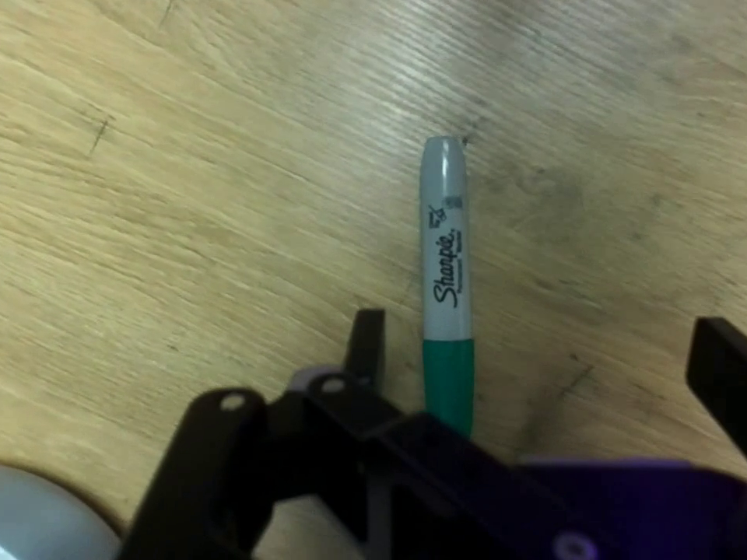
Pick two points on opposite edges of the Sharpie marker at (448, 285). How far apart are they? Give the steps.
Actual span ≈ 2.0 cm
Edges: (423, 287), (469, 285)
Apparent span = √((469 − 423)² + (287 − 285)²) = 46 px
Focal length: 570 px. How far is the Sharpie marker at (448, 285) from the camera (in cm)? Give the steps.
Depth = focal length × actual span / apparent span = 570 × 2.0 / 46 = 24.8 cm
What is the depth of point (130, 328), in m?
0.258
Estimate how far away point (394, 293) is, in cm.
25.6
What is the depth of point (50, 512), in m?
0.237
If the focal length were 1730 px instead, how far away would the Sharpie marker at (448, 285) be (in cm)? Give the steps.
Depth = focal length × actual span / apparent span = 1730 × 2.0 / 46 = 75.2 cm
